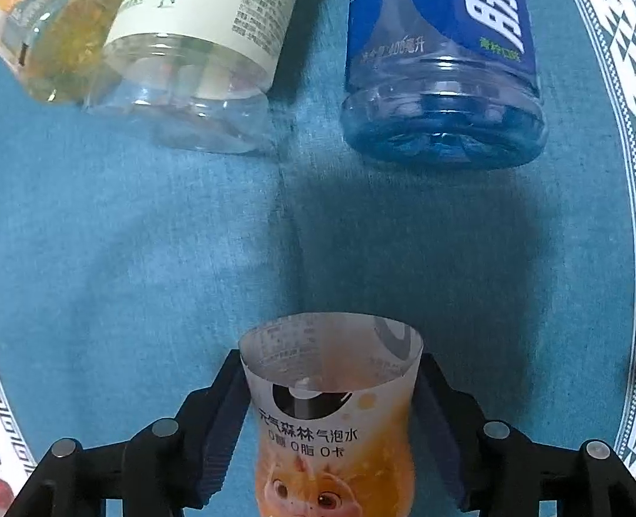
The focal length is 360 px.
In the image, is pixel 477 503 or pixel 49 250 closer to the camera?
pixel 477 503

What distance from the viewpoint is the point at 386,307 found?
5.58 inches

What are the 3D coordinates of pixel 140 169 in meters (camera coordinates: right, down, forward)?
(-0.079, -0.040, 0.145)

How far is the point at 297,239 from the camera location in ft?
0.47

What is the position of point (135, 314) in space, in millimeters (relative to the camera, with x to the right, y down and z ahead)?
(-85, 25, 151)

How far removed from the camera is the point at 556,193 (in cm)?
13.1

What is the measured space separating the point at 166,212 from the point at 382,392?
0.12 meters

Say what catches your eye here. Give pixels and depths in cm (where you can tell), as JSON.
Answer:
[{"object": "teal cloth", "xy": [454, 271], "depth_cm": 13.8}, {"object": "pale-green-label clear bottle", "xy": [204, 24]}, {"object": "cup", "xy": [332, 436], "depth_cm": 8.4}, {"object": "orange-label bottle", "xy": [42, 24]}, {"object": "blue bottle", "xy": [445, 42], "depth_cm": 7.4}]

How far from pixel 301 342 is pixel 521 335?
102 mm

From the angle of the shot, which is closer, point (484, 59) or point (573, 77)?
point (484, 59)

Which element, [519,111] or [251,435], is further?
[251,435]

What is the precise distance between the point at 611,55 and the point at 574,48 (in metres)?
0.03

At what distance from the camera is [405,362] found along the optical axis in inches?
3.63

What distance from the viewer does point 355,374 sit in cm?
9.0

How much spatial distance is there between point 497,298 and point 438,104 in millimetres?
91

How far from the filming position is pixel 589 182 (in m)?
0.13

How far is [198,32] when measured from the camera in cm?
8.0

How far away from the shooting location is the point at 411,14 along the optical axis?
76 mm
